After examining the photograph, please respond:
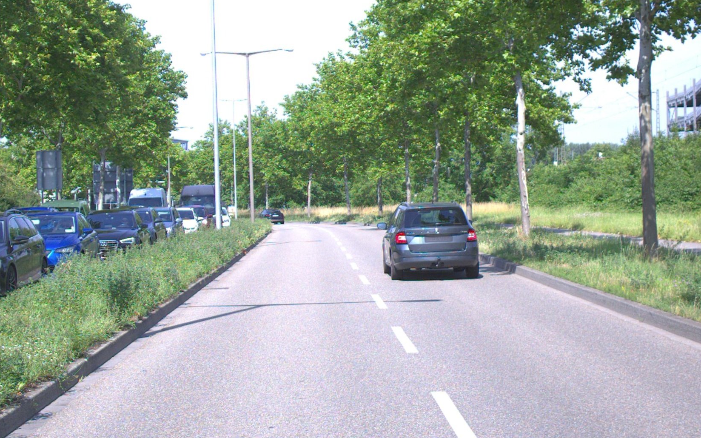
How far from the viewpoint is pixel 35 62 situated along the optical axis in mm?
50536

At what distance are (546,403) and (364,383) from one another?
1701 mm

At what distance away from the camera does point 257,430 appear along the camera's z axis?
9549 mm

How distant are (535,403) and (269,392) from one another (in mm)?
2110

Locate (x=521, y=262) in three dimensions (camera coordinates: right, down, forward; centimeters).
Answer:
(349, 88, 2976)

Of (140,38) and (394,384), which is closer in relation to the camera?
(394,384)

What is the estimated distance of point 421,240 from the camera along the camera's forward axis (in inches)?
1032

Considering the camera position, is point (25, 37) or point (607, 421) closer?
point (607, 421)

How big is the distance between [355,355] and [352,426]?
4268 millimetres

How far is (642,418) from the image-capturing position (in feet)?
32.7

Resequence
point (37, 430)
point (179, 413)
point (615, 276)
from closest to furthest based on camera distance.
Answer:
point (37, 430), point (179, 413), point (615, 276)

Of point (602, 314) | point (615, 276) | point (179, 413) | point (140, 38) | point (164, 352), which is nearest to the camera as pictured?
point (179, 413)

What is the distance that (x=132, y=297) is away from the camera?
16564mm

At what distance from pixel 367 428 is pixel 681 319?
758cm

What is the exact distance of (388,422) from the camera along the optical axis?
32.1 feet

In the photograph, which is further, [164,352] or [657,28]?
[657,28]

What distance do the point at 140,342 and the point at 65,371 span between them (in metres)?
4.09

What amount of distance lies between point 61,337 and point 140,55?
47732mm

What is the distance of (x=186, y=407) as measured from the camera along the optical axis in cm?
1065

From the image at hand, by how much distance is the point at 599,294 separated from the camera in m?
21.3

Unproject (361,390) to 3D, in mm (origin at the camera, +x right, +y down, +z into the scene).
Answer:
(87, 1331, 11369)

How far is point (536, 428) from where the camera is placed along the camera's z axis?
375 inches

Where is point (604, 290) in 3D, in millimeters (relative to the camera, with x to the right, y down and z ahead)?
(3649, 1016, 20988)
